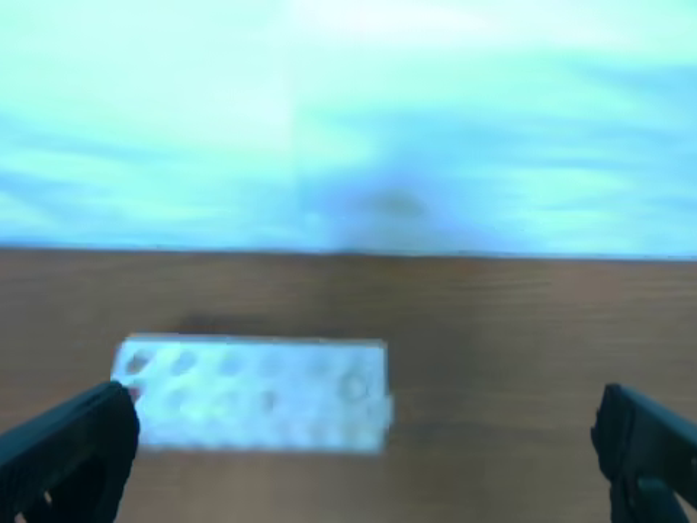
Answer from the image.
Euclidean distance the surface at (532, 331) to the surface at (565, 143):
17.0 centimetres
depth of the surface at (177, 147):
35.8 centimetres
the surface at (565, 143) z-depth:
33.6 centimetres
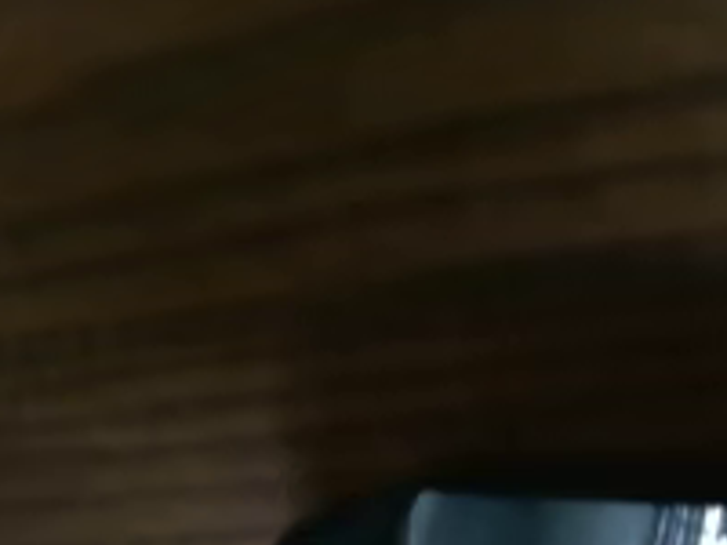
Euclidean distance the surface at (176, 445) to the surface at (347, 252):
4.2 centimetres
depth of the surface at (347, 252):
18.0 centimetres
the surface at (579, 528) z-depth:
17.0 centimetres
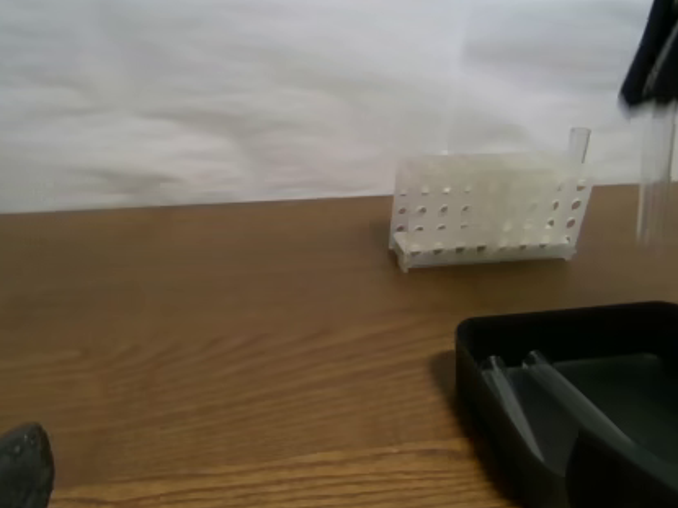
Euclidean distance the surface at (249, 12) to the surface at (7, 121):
27.8 centimetres
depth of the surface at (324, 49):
56.8 centimetres
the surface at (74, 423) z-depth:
31.9 centimetres
